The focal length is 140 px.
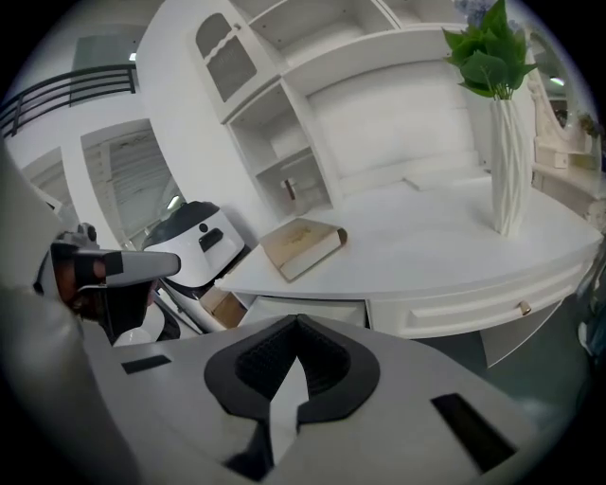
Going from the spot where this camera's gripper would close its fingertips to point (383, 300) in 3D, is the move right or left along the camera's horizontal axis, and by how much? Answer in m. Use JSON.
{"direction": "right", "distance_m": 0.122}

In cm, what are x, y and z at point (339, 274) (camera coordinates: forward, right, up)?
(23.8, 6.3, -5.4)

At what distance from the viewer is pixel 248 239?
1109mm

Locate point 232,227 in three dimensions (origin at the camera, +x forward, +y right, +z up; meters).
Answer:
(0.873, -0.457, 0.098)

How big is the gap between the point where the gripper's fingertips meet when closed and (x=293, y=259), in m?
0.15

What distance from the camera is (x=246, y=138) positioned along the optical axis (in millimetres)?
508

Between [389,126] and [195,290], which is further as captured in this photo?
[195,290]

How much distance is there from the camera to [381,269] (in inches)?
8.18

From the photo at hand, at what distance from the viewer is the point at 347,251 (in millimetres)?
282

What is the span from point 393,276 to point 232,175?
1.01 meters

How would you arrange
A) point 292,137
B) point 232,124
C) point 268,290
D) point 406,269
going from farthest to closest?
1. point 292,137
2. point 232,124
3. point 268,290
4. point 406,269

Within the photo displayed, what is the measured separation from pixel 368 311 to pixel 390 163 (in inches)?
24.84

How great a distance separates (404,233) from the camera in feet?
0.82

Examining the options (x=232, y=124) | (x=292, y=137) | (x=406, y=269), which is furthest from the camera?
(x=292, y=137)

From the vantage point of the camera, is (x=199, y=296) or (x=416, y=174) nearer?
(x=416, y=174)

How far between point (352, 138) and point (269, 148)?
1.325ft

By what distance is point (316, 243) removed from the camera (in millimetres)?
271

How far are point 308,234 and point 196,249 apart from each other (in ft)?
2.09

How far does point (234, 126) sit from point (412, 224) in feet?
2.29

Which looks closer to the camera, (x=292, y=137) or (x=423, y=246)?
(x=423, y=246)

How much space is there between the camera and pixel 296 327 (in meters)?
0.10

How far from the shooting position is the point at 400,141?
1.520 feet

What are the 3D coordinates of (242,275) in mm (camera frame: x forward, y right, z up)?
(378, -167, -90)

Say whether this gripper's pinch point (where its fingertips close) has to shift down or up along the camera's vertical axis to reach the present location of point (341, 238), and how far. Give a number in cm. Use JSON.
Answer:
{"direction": "up", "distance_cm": 6.3}

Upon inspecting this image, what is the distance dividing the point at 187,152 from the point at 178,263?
52.09 inches

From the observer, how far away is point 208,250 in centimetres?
68.9

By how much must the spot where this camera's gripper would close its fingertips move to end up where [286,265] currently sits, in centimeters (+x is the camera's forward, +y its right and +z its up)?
(14.8, -2.2, 1.2)
